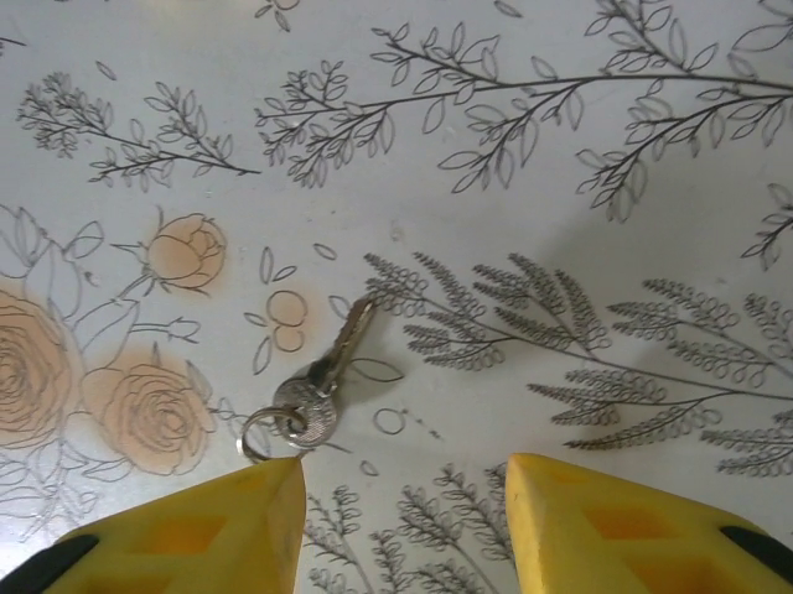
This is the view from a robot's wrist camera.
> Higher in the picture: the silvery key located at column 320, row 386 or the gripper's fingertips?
the silvery key located at column 320, row 386
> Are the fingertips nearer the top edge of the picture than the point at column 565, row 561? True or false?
true
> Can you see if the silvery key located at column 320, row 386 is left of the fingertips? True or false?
true
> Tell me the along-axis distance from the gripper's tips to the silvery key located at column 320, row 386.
0.016 metres
